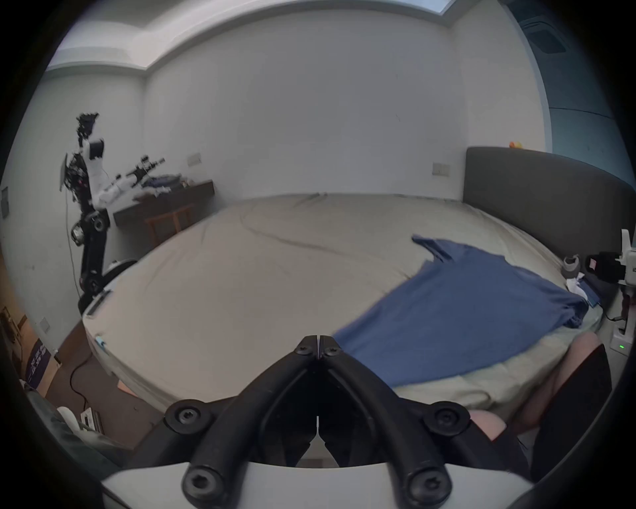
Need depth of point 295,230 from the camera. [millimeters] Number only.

756

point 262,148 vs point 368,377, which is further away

point 262,148

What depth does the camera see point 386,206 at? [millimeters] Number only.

1047

